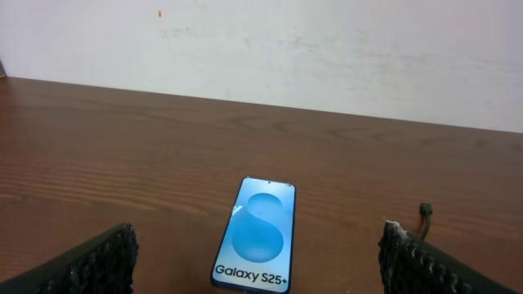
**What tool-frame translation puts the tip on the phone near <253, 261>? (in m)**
Left: 0.009 m / down: 0.141 m / forward: 0.112 m

